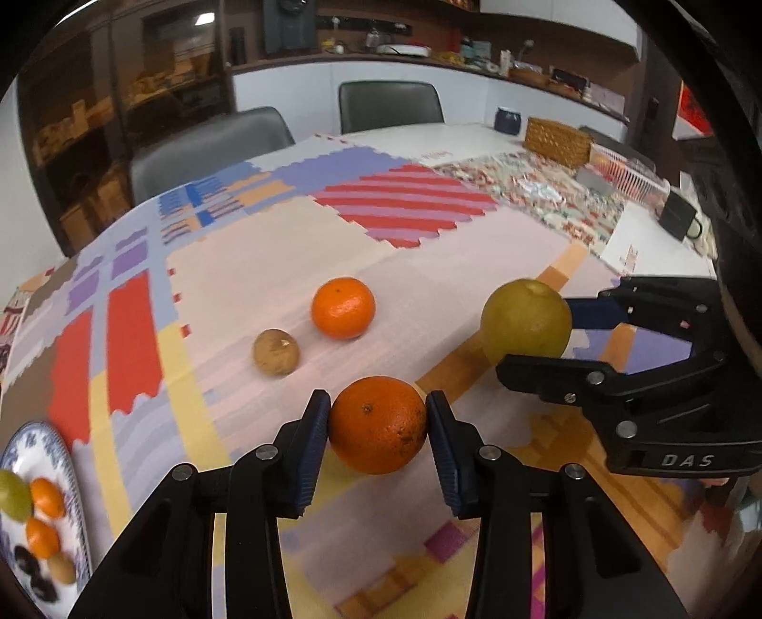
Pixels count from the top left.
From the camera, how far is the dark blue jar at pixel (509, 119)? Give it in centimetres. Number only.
67.1

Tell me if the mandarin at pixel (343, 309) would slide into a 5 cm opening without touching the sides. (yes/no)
Yes.

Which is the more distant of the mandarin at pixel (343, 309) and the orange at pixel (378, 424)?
mandarin

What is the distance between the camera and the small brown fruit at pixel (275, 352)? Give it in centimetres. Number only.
15.7

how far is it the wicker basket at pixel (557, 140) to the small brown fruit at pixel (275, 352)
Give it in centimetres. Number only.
77.5

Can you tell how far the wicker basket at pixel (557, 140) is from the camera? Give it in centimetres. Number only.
51.7

